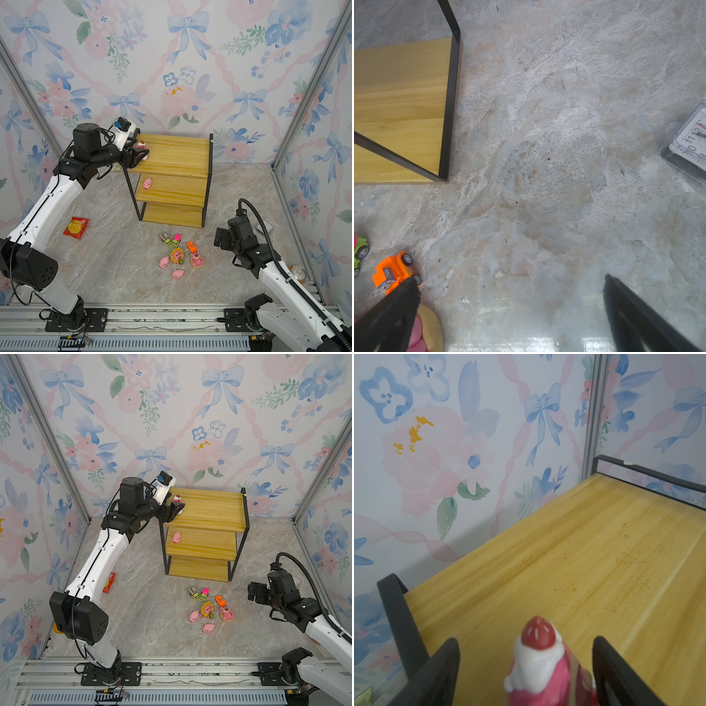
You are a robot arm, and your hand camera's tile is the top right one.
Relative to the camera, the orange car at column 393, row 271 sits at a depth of 18.5 centimeters.
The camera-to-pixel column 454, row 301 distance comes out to 19.8 centimeters.
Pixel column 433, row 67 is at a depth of 25.8 centimeters.
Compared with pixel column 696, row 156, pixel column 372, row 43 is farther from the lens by 9.6 centimeters.
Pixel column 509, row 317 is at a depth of 19.3 centimeters.
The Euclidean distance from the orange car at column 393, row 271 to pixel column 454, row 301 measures 6.8 centimeters.
